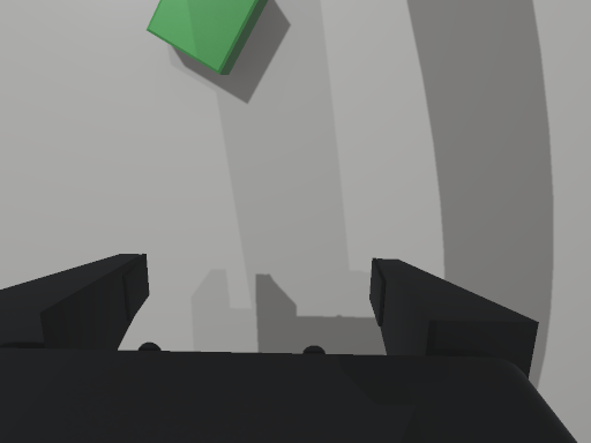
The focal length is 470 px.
Relative to the camera, the block @ [207, 29] sits at a depth of 23.1 cm.
When the spot at pixel [215, 43] and the spot at pixel [61, 58] are compared by camera distance, the farther is the spot at pixel [61, 58].
The camera sees the spot at pixel [187, 181] at a depth of 29.3 cm.
Along the camera's viewing axis, the spot at pixel [570, 154] is 29.1 cm out.
The depth of the spot at pixel [4, 238] is 30.3 cm.
The spot at pixel [428, 80] has a depth from the camera of 27.7 cm.
The picture puts the spot at pixel [36, 248] at a depth of 30.5 cm.
